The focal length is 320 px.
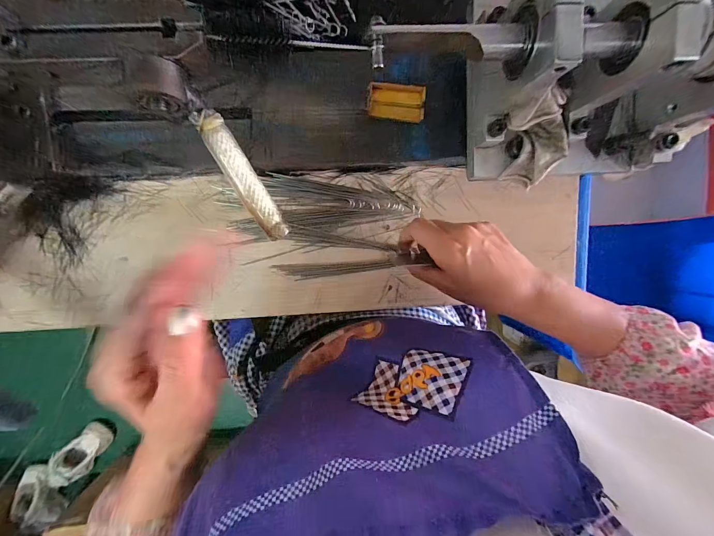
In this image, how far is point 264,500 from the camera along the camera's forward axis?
6.51 inches

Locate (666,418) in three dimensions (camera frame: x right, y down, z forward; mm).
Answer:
(174, 85, 178)

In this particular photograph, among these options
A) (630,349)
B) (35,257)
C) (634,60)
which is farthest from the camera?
(35,257)

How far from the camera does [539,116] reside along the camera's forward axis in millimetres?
236

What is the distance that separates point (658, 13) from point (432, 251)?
198 mm

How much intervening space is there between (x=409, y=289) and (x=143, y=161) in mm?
302

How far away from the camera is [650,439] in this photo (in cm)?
16.6

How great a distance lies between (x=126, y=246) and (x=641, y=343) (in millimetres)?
494

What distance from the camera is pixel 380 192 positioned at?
0.354m

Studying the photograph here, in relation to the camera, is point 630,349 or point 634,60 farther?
point 630,349

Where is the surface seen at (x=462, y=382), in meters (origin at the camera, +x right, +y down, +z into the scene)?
(0.067, 0.072, 0.199)

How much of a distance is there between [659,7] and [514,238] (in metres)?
0.231

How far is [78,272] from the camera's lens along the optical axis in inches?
13.44

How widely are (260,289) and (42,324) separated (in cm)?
23.3

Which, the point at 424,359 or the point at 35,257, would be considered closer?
the point at 424,359

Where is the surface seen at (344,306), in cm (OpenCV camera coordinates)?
(-1.4, 4.5, 37.3)

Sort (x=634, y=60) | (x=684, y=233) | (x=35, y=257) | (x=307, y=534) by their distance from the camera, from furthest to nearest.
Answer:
(x=684, y=233)
(x=35, y=257)
(x=634, y=60)
(x=307, y=534)

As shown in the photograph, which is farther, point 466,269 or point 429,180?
point 429,180

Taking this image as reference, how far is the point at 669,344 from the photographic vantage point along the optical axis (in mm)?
249

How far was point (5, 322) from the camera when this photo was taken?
338 mm

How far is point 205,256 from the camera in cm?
34.8

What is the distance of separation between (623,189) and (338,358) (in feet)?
2.612

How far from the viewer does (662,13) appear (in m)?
0.182
